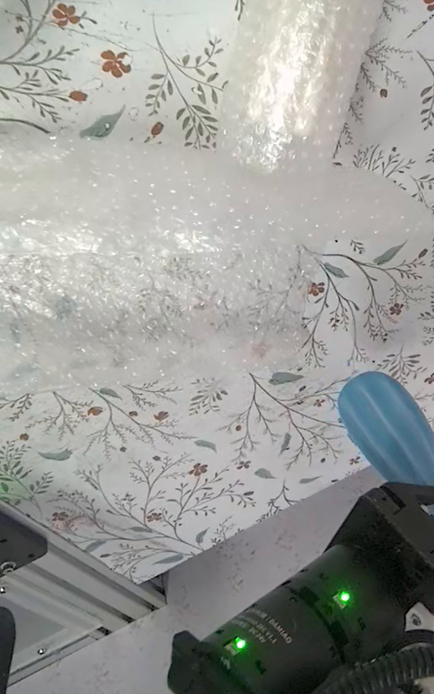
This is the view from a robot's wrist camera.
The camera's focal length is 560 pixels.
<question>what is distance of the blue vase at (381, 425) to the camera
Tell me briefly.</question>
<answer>42.0 centimeters or so.</answer>
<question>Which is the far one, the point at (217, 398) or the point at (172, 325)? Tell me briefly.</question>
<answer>That would be the point at (217, 398).</answer>
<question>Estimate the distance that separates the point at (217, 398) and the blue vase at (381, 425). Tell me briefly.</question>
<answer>~15.7 centimeters</answer>
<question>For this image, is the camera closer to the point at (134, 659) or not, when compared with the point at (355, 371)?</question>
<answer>nope</answer>
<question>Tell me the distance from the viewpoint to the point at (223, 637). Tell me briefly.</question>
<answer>Its depth is about 30.8 centimeters.</answer>
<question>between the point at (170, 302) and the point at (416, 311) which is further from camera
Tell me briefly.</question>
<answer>The farther one is the point at (416, 311).</answer>
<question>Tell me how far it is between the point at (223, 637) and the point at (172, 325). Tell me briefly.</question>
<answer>roughly 21.7 centimeters</answer>
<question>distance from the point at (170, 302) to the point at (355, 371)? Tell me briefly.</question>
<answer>About 20.5 centimeters apart.</answer>
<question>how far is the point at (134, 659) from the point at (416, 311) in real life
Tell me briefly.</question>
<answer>Straight line: 53.3 centimeters.</answer>
